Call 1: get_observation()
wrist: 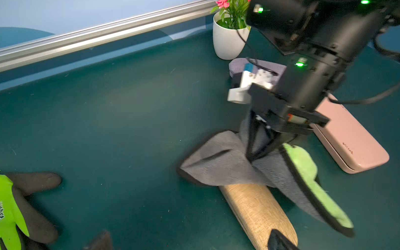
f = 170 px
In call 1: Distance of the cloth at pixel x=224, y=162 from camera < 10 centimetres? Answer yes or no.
no
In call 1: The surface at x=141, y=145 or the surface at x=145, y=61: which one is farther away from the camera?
the surface at x=145, y=61
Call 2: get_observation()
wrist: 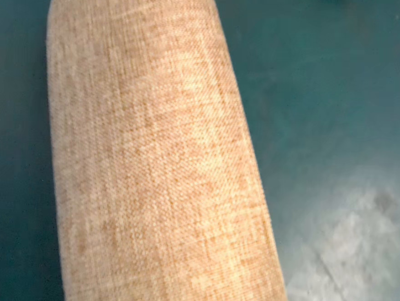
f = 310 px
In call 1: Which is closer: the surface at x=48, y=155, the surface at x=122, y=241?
the surface at x=122, y=241
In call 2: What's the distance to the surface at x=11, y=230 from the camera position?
about 11.7 centimetres
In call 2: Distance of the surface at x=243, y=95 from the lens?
about 12.7 centimetres
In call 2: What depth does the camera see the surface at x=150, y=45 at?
about 8.7 centimetres
